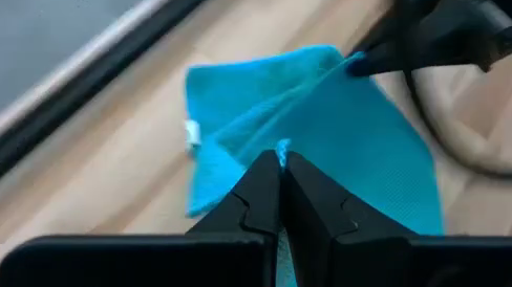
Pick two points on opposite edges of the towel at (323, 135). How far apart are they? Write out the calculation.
True size ~ 18.5 cm
Edges: (198, 125), (424, 143)
Size in the image = sqrt((424 - 198)**2 + (143 - 125)**2) = 227 px
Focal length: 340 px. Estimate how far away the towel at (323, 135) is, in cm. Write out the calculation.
Depth = focal length * true size / size in the image = 340 * 18.5 / 227 = 27.7 cm
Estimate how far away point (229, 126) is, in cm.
27.0
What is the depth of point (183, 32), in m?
0.314
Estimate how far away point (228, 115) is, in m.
0.277
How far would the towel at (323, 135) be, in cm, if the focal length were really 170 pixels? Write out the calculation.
Depth = focal length * true size / size in the image = 170 * 18.5 / 227 = 13.9 cm
